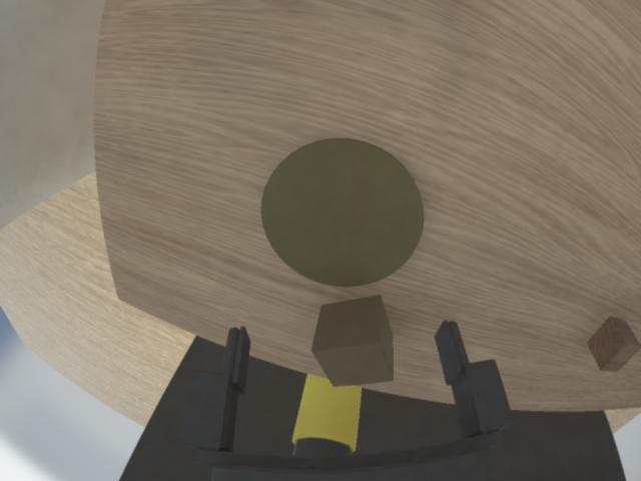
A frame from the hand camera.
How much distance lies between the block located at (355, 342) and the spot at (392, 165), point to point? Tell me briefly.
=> Looks like 109 mm.
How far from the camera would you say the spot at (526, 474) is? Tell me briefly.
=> 463 mm, roughly.
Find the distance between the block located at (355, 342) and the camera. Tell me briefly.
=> Estimated at 179 mm.
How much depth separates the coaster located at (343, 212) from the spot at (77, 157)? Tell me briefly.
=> Around 254 mm, I think.
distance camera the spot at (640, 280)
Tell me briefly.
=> 162 mm, roughly.
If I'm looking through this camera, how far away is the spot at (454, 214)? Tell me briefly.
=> Approximately 170 mm.
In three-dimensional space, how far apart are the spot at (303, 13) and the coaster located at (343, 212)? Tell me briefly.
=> Looks like 118 mm.
